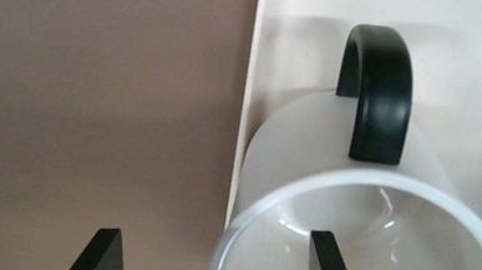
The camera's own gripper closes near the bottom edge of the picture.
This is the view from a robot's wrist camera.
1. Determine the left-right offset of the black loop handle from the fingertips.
5.0 centimetres right.
